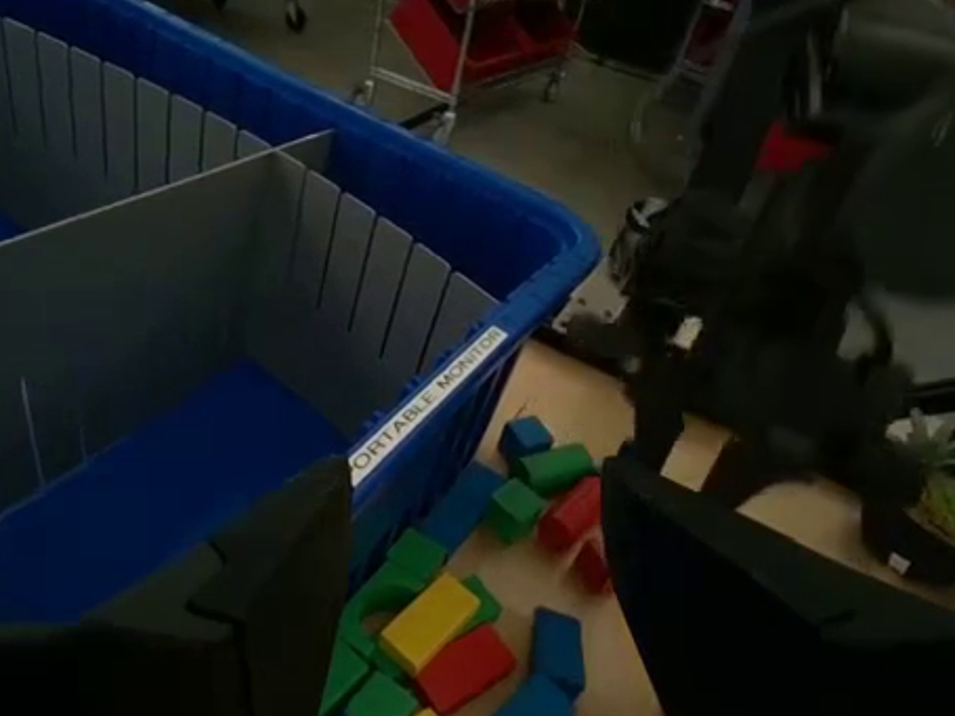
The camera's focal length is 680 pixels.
Prompt: Teleop here, how wide is the red block located at (473,662) so I can set the jaws? [cm] Format: JSON
Response: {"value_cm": 3.1}

Prompt: Please work out how wide the yellow block located at (422,628) is. [cm] Format: JSON
Response: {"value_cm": 3.0}

Prompt: Can you estimate how far the yellow block located at (422,628) is from the red block located at (473,662)? [cm] Format: JSON
Response: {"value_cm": 3.7}

Prompt: Checking: how far is the yellow block located at (422,628) from my camera right now? [cm] Format: JSON
Response: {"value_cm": 39.2}

